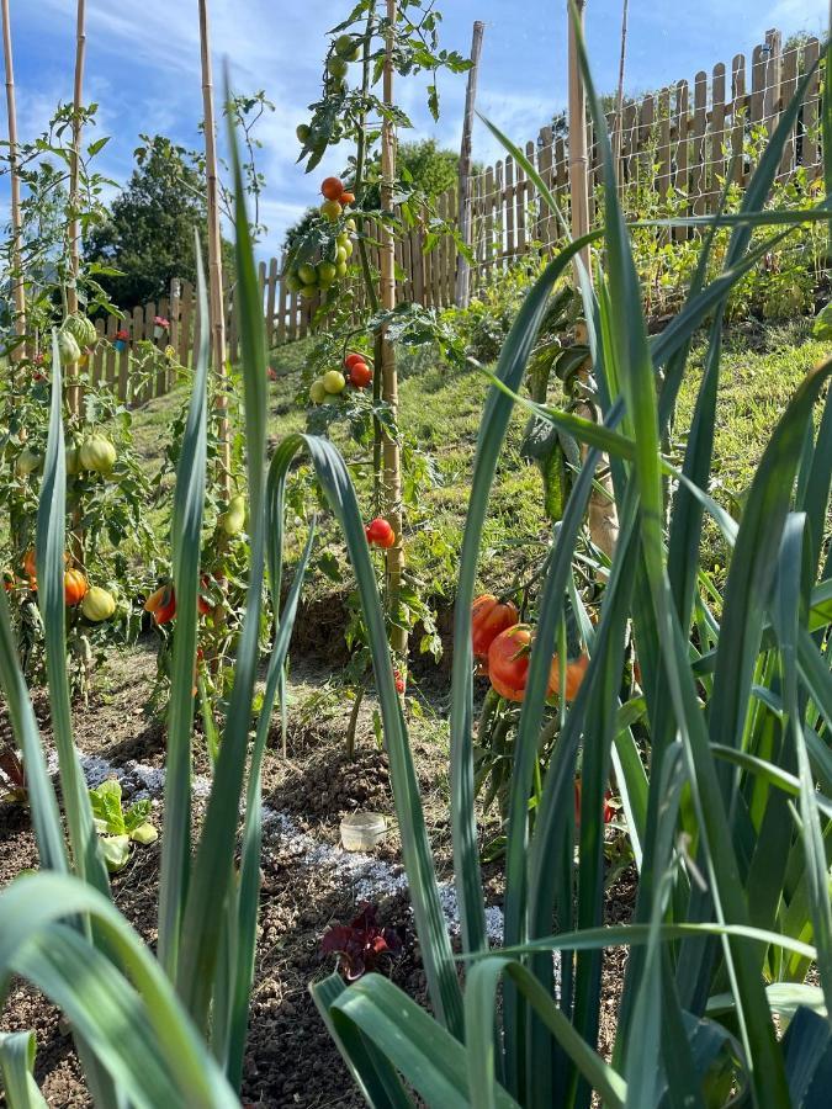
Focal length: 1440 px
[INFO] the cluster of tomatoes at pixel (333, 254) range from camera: 2.9 metres
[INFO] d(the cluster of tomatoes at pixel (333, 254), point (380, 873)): 1.2 metres
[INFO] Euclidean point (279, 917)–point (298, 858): 0.2 metres
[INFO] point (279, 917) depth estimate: 2.6 metres
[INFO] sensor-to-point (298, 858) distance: 2.7 metres
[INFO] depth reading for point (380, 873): 2.6 metres
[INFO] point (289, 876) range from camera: 2.7 metres
